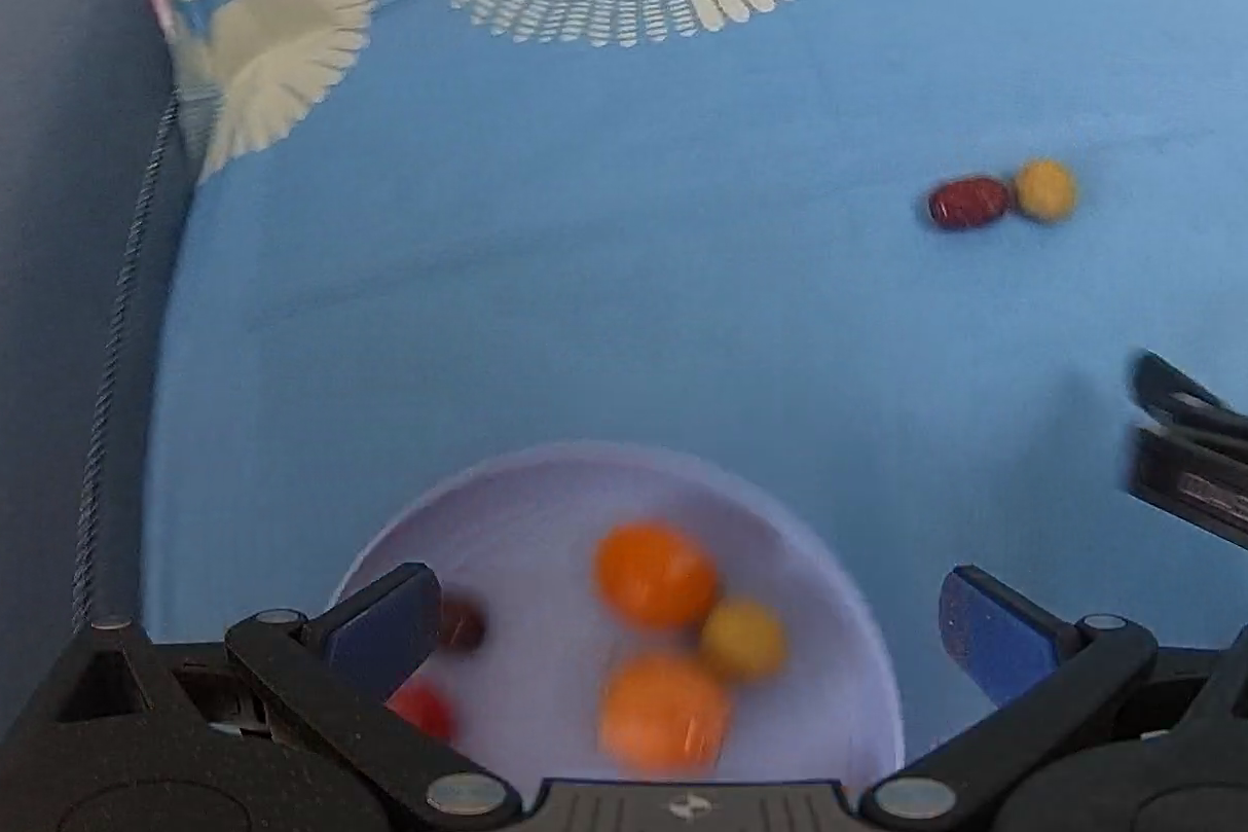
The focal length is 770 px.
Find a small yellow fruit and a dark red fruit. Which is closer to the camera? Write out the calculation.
Small yellow fruit: at (741, 637), depth ≈ 22.4 cm
Dark red fruit: at (969, 202), depth ≈ 28.6 cm
Compare the depths: 22.4 < 28.6
Closer to the camera: small yellow fruit
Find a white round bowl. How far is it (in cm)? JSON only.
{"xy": [849, 594], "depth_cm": 22.2}
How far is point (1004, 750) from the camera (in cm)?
6.6
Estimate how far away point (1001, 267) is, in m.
0.288
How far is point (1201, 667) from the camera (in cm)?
8.0
